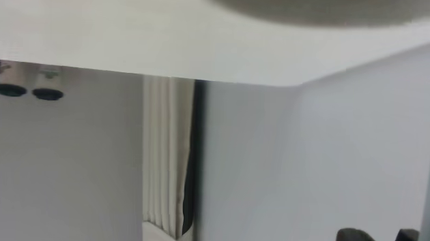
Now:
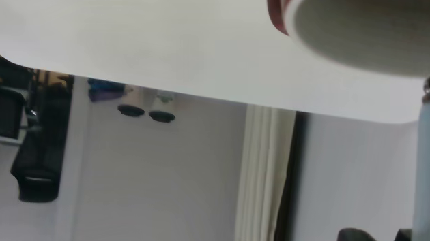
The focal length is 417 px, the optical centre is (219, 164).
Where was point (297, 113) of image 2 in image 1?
[193, 81]
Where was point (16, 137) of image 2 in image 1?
out of view
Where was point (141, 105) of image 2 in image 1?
[22, 83]
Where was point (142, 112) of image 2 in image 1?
[24, 91]
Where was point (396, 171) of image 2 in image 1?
[290, 131]
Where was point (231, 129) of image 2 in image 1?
[127, 102]
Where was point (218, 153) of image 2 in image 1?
[116, 129]
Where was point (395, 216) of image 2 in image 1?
[293, 174]
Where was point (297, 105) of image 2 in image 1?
[191, 73]
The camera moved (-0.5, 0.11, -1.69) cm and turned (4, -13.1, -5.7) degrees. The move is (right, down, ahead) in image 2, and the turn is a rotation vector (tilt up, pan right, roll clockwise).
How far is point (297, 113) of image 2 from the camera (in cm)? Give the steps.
In image 1: (193, 81)
Lens distortion: small
Without the rotation = (193, 81) rotated by (-4, 13.1, 5.7) degrees = (296, 113)
Parallax in x = 296 - 297 = -1 px, too small to triangulate
Depth ≈ 122.4 cm
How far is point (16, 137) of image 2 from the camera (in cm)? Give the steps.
In image 1: out of view, so can't triangulate
Depth ≈ 238.1 cm
